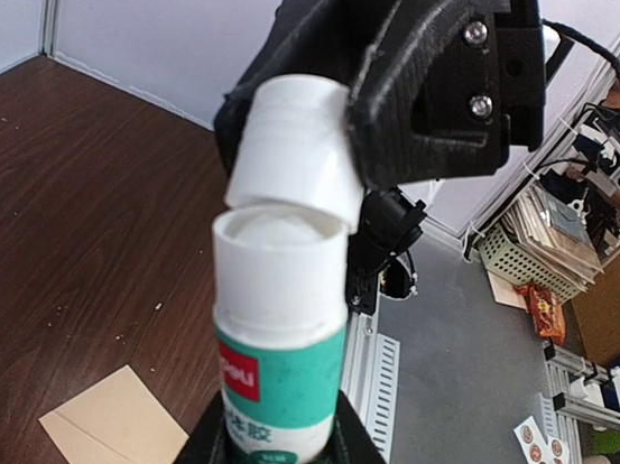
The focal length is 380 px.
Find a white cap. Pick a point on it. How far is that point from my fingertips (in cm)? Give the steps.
Where the fingertips would meet: pixel (279, 407), depth ≈ 9.3 cm
White cap: pixel (294, 160), depth ≈ 5.7 cm
Forward = object depth − fingertip depth = 5.7 − 9.3 = -3.6 cm
Right of the fingertips ≈ 0.2 cm
Down from the fingertips ≈ -6.1 cm
Straight-line distance = √(forward² + right² + down²) = √((-3.6)² + 0.2² + (-6.1)²) = 7.1 cm
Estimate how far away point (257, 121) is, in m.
0.062
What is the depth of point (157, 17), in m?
0.626
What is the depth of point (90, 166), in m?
0.503
